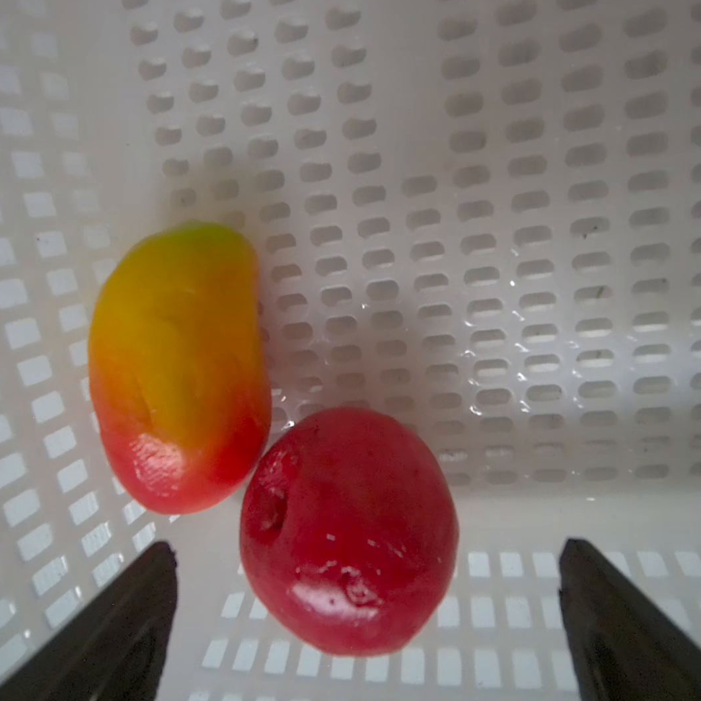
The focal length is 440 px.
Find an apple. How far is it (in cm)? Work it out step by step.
Pixel: (346, 532)
Opposite edges: (258, 463), (443, 598)
Apparent size = √((443 − 258)² + (598 − 463)²) = 229 px
Physical size ≈ 5.9 cm
Distance = focal length × physical size ÷ apparent size = 440 × 5.9 ÷ 229 = 11.3 cm
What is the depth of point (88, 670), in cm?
6.6
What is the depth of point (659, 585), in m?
0.131
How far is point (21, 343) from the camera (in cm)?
12.1
